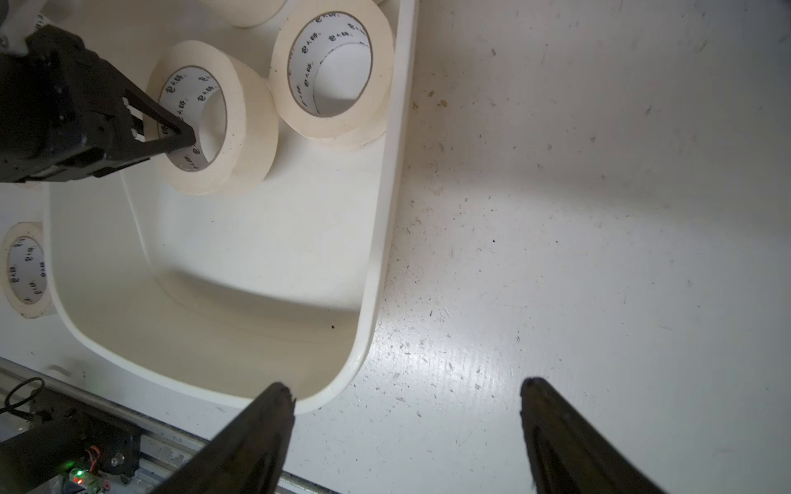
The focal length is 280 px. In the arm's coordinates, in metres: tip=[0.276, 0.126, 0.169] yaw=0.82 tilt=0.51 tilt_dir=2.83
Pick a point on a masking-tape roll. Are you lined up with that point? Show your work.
Masking-tape roll: at (193, 74)
Going straight down, the gripper lands at: (446, 302)
Offset right in the picture ≈ -0.224 m
Offset up in the picture ≈ 0.192 m
Picture right, in the arm's axes = (cos(yaw), sin(yaw)) = (cos(0.82), sin(0.82)) = (0.682, 0.731)
Picture up, in the arm's axes = (-sin(yaw), cos(yaw)) = (-0.731, 0.682)
Move = offset right × picture right + offset up × picture up = -0.224 × (0.682, 0.731) + 0.192 × (-0.731, 0.682) = (-0.293, -0.033) m
Goal = tip + move = (0.276, 0.126) + (-0.293, -0.033) = (-0.017, 0.093) m
Distance to move = √((-0.293)² + (-0.033)²) = 0.295 m
Lined up (within 0.02 m)? 0.295 ≥ 0.02, so no
